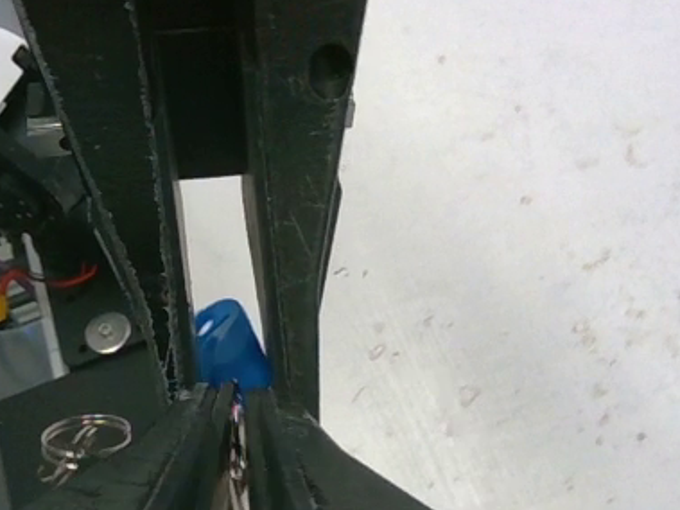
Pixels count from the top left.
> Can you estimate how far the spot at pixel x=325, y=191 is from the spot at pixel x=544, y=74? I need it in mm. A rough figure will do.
roughly 478 mm
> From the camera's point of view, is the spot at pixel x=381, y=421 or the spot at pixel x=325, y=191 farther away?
the spot at pixel x=381, y=421
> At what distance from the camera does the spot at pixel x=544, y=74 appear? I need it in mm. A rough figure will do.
roughly 585 mm
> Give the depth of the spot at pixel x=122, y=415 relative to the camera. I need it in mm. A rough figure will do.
roughly 465 mm
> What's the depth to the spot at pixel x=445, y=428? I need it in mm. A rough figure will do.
roughly 456 mm
